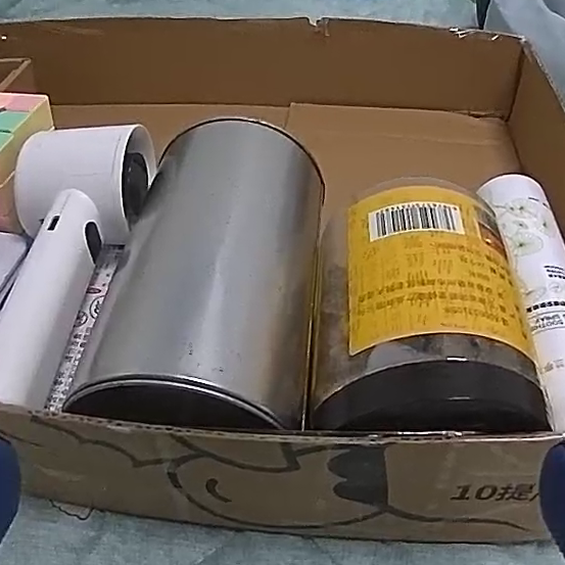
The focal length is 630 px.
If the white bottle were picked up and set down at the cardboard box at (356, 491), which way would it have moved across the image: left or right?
Left

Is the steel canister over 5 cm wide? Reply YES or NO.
YES

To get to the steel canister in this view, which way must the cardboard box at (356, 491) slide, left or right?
Left

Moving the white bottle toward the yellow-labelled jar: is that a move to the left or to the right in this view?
Left

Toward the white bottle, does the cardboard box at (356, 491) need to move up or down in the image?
Up

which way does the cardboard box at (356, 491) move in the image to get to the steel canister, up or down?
Up

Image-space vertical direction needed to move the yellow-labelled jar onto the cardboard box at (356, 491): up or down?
Down

